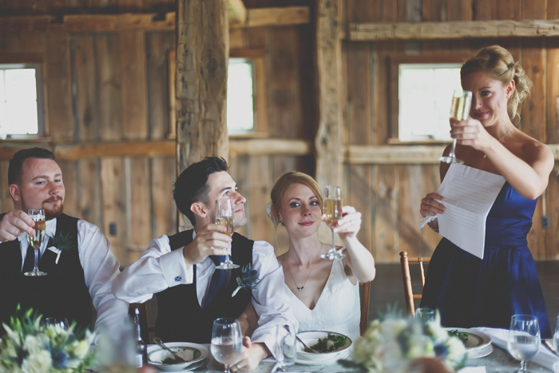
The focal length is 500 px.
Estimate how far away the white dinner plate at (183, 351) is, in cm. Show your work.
Edge pixels: (147, 356), (207, 356)
True size: about 18.2 cm
Size in pixels = 207 - 147 = 60 px
Depth = focal length * true size / size in pixels = 500 * 18.2 / 60 = 151.7 cm
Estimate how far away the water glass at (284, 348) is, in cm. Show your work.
Edge pixels: (286, 324), (286, 366)
True size: about 10.8 cm
Size in pixels = 366 - 324 = 42 px
Depth = focal length * true size / size in pixels = 500 * 10.8 / 42 = 128.6 cm
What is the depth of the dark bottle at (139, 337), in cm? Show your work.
Edge pixels: (138, 307), (142, 366)
True size: about 16.7 cm
Size in pixels = sqrt((142 - 138)^2 + (366 - 307)^2) = 59 px
Depth = focal length * true size / size in pixels = 500 * 16.7 / 59 = 141.5 cm
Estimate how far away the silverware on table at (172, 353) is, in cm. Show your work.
Edge pixels: (154, 337), (183, 362)
True size: about 11.5 cm
Size in pixels = sqrt((183 - 154)^2 + (362 - 337)^2) = 38 px
Depth = focal length * true size / size in pixels = 500 * 11.5 / 38 = 151.3 cm
